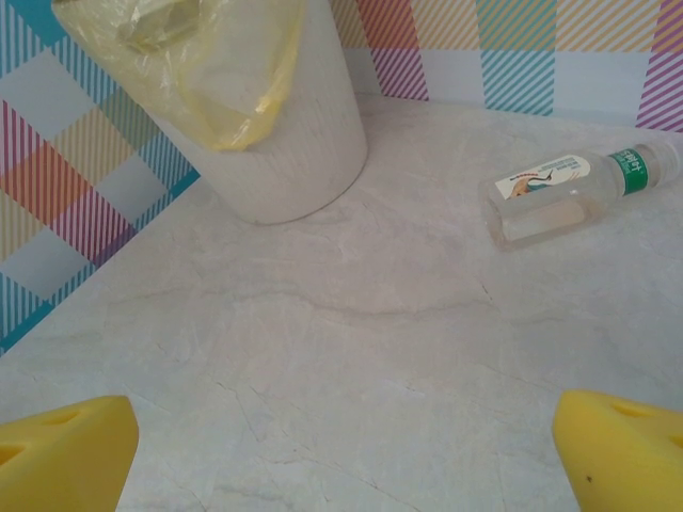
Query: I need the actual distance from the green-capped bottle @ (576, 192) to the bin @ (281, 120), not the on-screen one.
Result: 28.5 centimetres
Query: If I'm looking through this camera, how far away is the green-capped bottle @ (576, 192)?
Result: 36.6 centimetres
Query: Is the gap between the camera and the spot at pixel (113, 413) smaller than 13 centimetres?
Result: yes
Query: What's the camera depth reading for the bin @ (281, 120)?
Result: 42.4 centimetres
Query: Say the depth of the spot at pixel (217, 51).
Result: 35.4 centimetres
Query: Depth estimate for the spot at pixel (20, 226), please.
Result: 59.6 centimetres
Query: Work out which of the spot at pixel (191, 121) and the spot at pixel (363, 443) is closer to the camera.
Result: the spot at pixel (363, 443)
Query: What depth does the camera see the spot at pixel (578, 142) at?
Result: 46.0 centimetres
